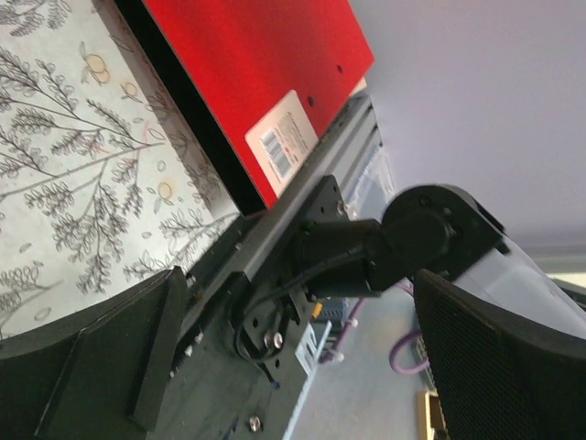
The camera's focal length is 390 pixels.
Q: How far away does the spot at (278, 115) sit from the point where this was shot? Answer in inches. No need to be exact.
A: 10 in
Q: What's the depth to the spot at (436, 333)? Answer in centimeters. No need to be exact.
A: 12 cm
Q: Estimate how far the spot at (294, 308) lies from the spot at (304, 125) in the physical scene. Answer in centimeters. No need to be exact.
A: 14 cm
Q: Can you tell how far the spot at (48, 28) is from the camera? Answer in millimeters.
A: 172 mm
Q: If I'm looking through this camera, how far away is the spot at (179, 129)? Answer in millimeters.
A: 233 mm
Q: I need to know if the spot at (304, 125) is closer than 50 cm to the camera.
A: Yep
